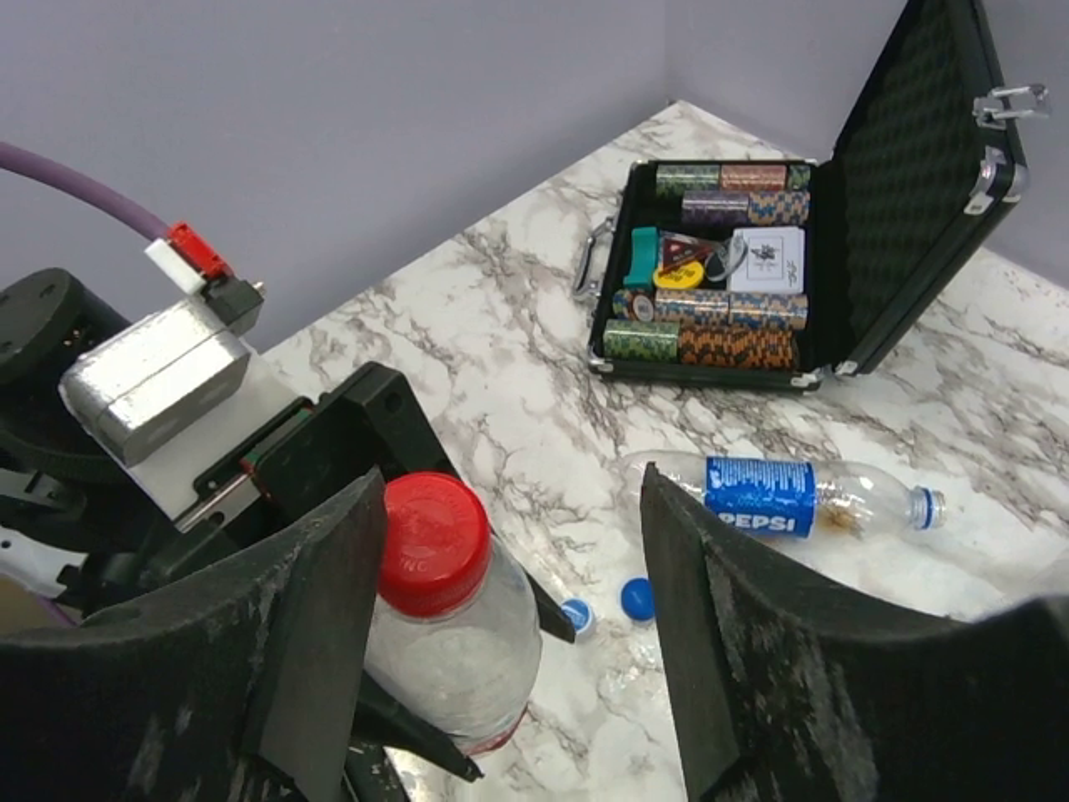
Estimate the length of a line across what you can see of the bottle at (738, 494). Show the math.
Actual size ≈ 23.3 cm
Edge pixels: (627, 488), (944, 506)
Size in pixels = sqrt((944 - 627)^2 + (506 - 488)^2) = 318 px
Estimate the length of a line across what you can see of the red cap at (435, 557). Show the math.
Actual size ≈ 3.3 cm
Edge pixels: (431, 615), (441, 475)
Size in pixels = sqrt((441 - 431)^2 + (615 - 475)^2) = 140 px
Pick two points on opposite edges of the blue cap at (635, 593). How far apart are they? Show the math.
Actual size ≈ 3.0 cm
Edge pixels: (634, 579), (639, 620)
Size in pixels = sqrt((639 - 634)^2 + (620 - 579)^2) = 41 px
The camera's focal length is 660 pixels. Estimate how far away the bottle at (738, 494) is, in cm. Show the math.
Distance = focal length * actual size / size in pixels = 660 * 23.3 / 318 = 48.4 cm
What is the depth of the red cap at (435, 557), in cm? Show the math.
Distance = focal length * actual size / size in pixels = 660 * 3.3 / 140 = 15.6 cm
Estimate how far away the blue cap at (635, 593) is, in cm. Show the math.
Distance = focal length * actual size / size in pixels = 660 * 3.0 / 41 = 48.3 cm
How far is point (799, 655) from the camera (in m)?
0.06
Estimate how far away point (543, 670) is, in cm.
48.6
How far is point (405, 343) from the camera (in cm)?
70.4
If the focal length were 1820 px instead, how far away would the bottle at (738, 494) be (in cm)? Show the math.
Distance = focal length * actual size / size in pixels = 1820 * 23.3 / 318 = 133.4 cm
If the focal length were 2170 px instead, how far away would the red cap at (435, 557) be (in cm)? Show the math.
Distance = focal length * actual size / size in pixels = 2170 * 3.3 / 140 = 51.1 cm
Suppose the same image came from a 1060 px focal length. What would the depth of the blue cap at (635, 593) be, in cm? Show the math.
Distance = focal length * actual size / size in pixels = 1060 * 3.0 / 41 = 77.6 cm
